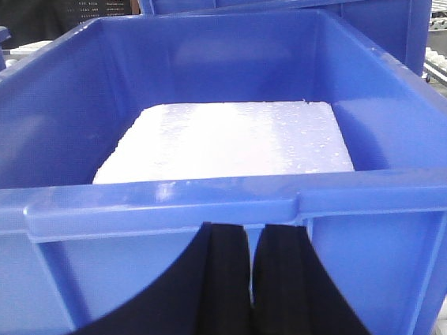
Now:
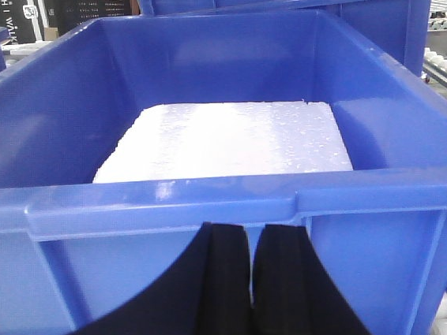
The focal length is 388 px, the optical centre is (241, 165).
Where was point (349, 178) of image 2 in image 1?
[350, 179]
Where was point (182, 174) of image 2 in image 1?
[183, 175]
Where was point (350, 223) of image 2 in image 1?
[351, 224]
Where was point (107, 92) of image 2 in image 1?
[107, 92]
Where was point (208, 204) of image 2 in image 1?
[208, 205]
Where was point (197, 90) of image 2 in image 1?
[198, 90]
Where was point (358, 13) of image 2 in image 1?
[358, 12]
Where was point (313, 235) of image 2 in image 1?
[314, 236]
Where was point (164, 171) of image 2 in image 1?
[164, 171]
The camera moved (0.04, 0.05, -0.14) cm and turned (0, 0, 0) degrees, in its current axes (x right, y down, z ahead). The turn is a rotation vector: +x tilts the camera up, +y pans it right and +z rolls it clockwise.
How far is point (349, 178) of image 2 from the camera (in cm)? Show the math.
Same point in image 1: (350, 179)
Lens distortion: small
Corrected for the turn = (350, 179) rotated by (0, 0, 0) degrees = (350, 179)
Shift in x = 350 - 349 = 1 px, too small to triangulate
Depth by eye ≈ 18.6 cm
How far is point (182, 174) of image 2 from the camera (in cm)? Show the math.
Same point in image 1: (183, 175)
Lens distortion: small
Corrected for the turn = (183, 175) rotated by (0, 0, 0) degrees = (183, 175)
Shift in x = 183 - 182 = 1 px, too small to triangulate
Depth by eye ≈ 36.5 cm
